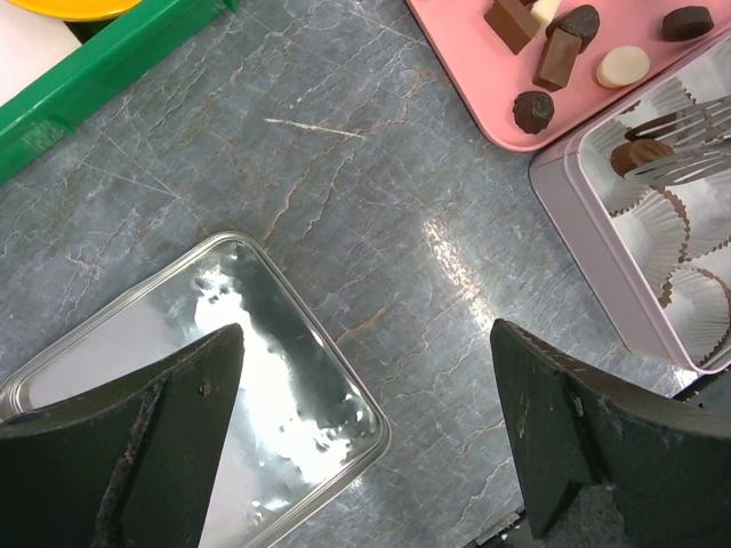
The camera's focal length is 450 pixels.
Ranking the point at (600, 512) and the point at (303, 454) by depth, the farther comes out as the point at (303, 454).
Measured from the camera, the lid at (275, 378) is 299 mm away.
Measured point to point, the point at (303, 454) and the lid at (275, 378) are 56 mm apart.
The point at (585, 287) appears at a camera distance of 334 mm.
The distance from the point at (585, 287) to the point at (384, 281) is 153 mm.
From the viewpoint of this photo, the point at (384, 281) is 310 mm away.
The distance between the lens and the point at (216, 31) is 288 mm.
